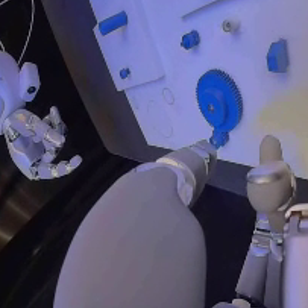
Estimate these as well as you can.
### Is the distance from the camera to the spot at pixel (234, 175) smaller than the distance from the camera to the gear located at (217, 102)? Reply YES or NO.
NO.

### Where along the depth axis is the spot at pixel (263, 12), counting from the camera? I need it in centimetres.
The spot at pixel (263, 12) lies at roughly 14.8cm from the camera.

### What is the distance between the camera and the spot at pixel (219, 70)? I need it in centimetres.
The spot at pixel (219, 70) has a depth from the camera of 21.8cm.

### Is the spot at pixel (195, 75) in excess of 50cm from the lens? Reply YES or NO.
NO.

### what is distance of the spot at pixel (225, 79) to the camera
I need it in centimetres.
Looking through the camera, the spot at pixel (225, 79) is about 21.0cm away.

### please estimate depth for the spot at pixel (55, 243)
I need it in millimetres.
The camera sees the spot at pixel (55, 243) at a depth of 1144mm.

